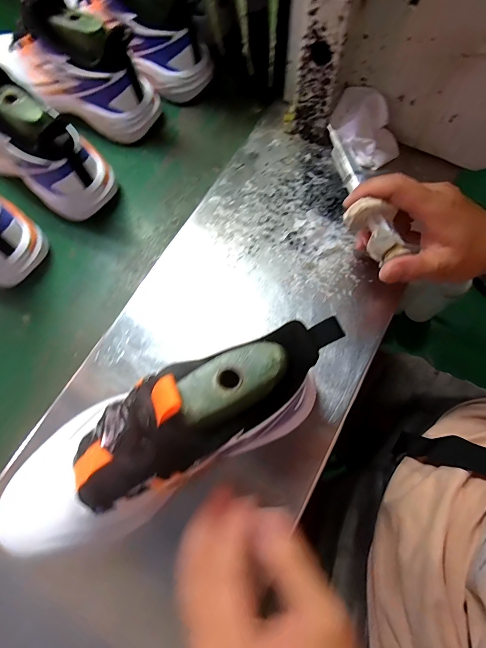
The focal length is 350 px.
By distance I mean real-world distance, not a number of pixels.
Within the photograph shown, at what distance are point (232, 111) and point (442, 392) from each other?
1.547 feet

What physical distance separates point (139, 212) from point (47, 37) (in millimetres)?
203

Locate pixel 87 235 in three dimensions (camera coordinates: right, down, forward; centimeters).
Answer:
(-18.7, -10.6, 41.9)

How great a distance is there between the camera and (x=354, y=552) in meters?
0.409

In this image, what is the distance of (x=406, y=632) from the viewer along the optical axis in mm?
321

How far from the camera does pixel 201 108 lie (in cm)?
48.4

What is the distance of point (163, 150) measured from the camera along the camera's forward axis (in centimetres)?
45.8

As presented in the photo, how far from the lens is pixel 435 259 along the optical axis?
0.278 m

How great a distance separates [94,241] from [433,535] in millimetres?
464

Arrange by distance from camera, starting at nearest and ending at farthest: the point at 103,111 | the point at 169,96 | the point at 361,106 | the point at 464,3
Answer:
the point at 464,3, the point at 361,106, the point at 103,111, the point at 169,96

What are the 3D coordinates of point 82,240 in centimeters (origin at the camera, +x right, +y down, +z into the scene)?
(-19.2, -9.9, 41.6)

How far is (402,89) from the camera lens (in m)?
0.354

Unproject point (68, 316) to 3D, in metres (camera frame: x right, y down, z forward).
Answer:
(-0.194, -0.008, 0.387)

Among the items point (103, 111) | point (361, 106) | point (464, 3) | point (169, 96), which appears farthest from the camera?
point (169, 96)

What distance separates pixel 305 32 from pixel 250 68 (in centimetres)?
12.8

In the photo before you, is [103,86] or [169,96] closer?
[103,86]

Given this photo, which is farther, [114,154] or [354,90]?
[114,154]

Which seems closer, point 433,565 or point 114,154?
point 433,565

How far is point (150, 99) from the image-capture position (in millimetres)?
439

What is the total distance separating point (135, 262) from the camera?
404 mm

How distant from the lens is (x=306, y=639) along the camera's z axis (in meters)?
0.177

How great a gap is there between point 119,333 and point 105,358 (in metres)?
0.027

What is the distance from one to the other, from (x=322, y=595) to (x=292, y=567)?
20 mm
